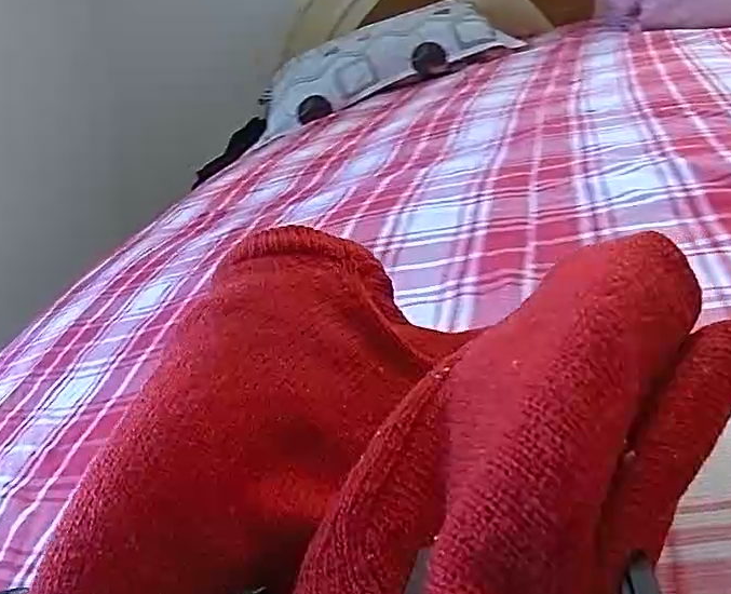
**Question:** How much distance separates the camera from point column 428, row 437?
**Answer:** About 14.0 centimetres.

**Question:** depth from camera for point column 162, row 522
**Answer:** Roughly 14.9 centimetres.

**Question:** Would you say point column 335, row 154 or point column 204, row 277 is farther from the camera?
**Answer:** I think point column 335, row 154.

**Question:** Is the camera more than 230 centimetres away from point column 391, row 53? Return a boolean.
**Answer:** false

**Question:** Of the two, point column 408, row 541 and point column 82, row 269, which is closest to the camera?
**Answer:** Point column 408, row 541 is closer.

**Question:** Tell me the distance between point column 428, row 437 and point column 204, row 277.
**Answer:** They're about 56.7 centimetres apart.

**Question:** Estimate the distance that separates point column 335, row 154 and point column 391, row 53.
**Answer:** It's about 52.4 centimetres.

**Question:** What's the 3D distance point column 82, row 269 to point column 162, row 522?
**Answer:** That's roughly 190.8 centimetres.

